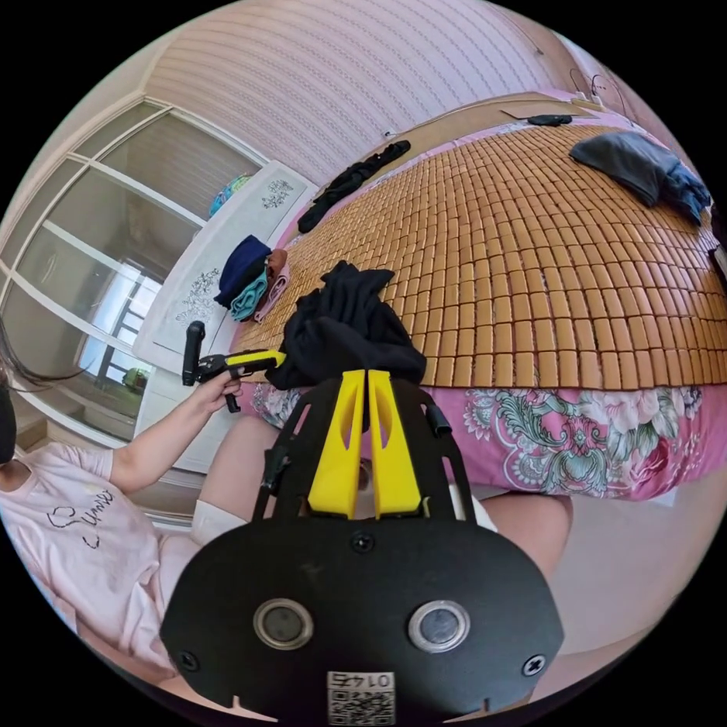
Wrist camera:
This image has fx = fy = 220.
**I need the actual distance from point x=508, y=236 to point x=213, y=280, not the on-screen one. (Unit: millimeters)**
1401 millimeters.

**distance from camera to point x=240, y=223 in millimeters?**
1145 millimeters.

**Depth to point x=508, y=236, please. (Unit: millimeters)**
255 millimeters.

**Need depth of point x=213, y=280 from the camera. (Unit: millimeters)**
1058 millimeters.

**the depth at point x=497, y=406 in millimeters?**
204 millimeters.

**Estimate depth: point x=228, y=422. (Unit: millimeters)**
1289 millimeters.

**What's the depth to point x=424, y=278 in millimeters?**
339 millimeters.

**Guess how far point x=261, y=428 is from the lens. (Unit: millimeters)**
489 millimeters.

